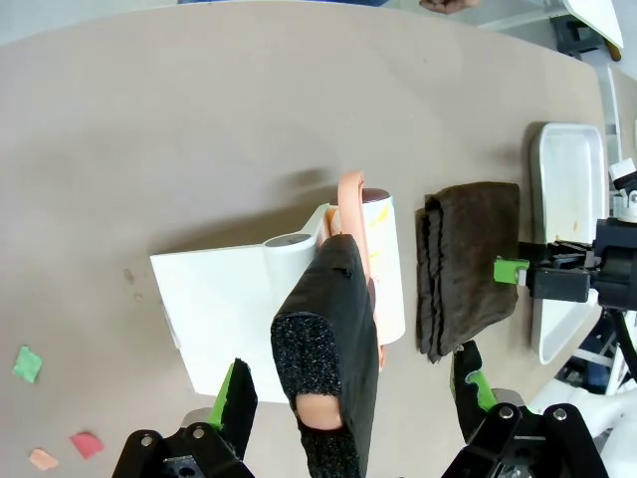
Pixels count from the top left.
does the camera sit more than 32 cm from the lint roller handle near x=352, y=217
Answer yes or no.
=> No
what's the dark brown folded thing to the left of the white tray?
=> It's a folded cloth.
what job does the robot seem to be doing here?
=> Handling a lint roller, maybe peeling off a sheet
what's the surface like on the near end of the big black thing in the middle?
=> It's black and rough-looking with lots of pale specks.
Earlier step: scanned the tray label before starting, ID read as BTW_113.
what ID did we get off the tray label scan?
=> The tray label ID was BTW_113.
